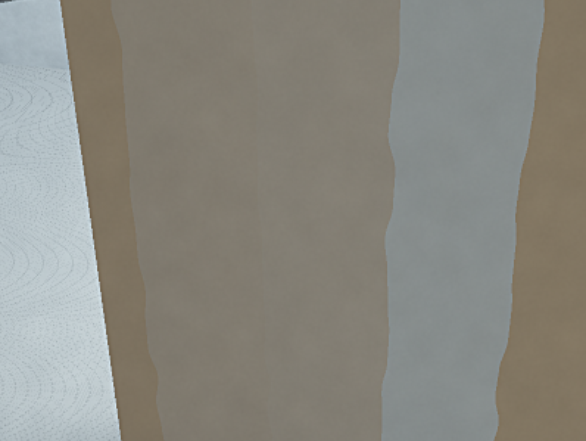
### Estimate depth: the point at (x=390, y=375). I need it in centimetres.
97.6 cm

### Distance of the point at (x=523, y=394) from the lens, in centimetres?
96.7 cm

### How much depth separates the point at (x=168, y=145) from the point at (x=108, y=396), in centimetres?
162.5 cm

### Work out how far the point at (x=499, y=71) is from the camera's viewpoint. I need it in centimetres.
79.7 cm

